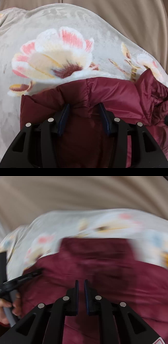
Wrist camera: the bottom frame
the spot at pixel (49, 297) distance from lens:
15.6 cm.
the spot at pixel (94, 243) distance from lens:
18.5 cm.
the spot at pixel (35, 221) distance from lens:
36.5 cm.
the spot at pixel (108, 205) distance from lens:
24.1 cm.
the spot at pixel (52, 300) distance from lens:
14.8 cm.
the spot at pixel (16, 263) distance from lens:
32.3 cm.
